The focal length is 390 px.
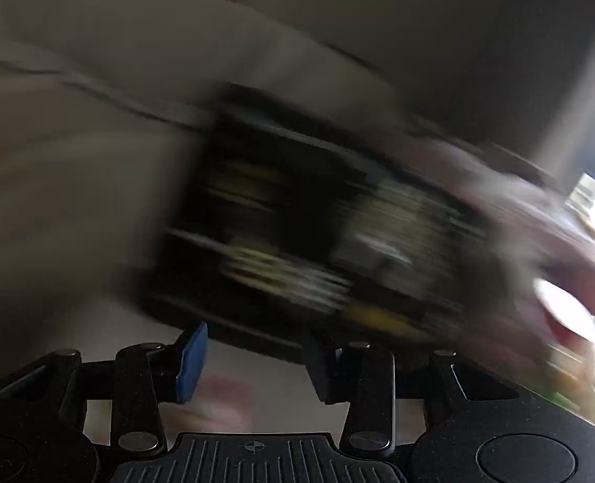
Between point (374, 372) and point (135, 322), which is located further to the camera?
point (135, 322)

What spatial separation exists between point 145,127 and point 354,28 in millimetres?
623

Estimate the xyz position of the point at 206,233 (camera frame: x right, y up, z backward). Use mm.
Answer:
(-58, 5, -247)

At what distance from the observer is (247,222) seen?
0.822 ft

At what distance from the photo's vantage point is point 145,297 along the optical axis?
0.251 meters

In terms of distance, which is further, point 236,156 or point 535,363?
point 535,363

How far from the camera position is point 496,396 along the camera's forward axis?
0.077 m

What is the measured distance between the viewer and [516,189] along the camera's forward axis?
1.510 ft

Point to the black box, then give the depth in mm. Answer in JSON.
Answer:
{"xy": [304, 233], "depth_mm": 261}

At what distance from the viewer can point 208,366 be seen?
0.814ft

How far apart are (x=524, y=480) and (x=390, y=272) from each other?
24.1 centimetres

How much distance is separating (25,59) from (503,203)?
35.08 inches

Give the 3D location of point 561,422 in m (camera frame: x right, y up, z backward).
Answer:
(0.056, -0.037, -0.061)

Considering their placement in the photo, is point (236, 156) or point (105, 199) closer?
point (236, 156)

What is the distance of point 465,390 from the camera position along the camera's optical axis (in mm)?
83

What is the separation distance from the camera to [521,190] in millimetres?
462

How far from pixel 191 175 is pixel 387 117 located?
2.274ft

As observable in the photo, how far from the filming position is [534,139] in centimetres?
69.7
